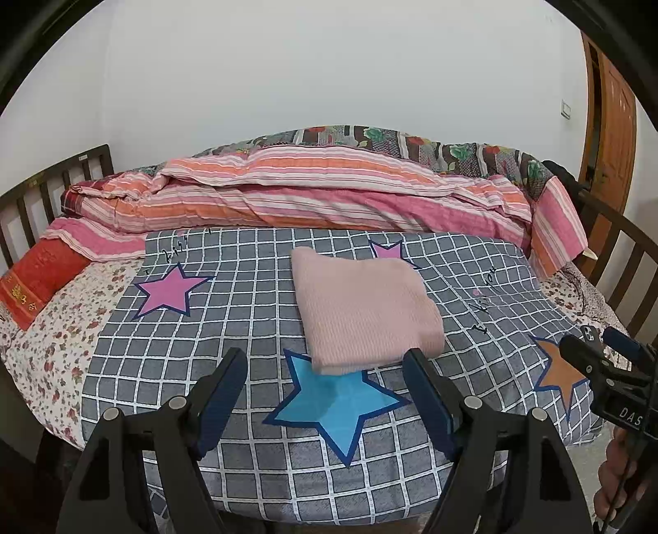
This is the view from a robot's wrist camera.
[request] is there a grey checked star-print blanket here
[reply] Yes.
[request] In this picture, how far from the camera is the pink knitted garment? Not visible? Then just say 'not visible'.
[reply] About 359mm.
